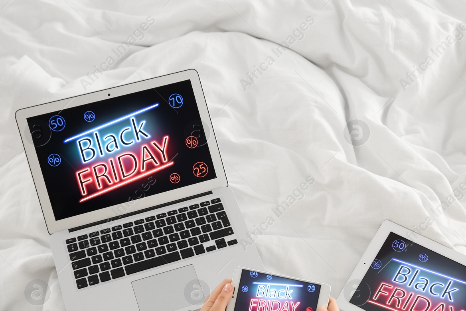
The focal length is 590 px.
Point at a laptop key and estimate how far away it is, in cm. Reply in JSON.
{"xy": [153, 262], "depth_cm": 96.9}
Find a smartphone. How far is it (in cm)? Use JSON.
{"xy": [277, 300], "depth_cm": 89.9}
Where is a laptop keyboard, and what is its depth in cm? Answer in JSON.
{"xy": [149, 242], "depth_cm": 98.6}
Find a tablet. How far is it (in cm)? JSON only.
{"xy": [425, 294], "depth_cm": 97.3}
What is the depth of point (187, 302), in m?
0.944
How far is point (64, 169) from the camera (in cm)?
97.2
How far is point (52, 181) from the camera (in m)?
0.968
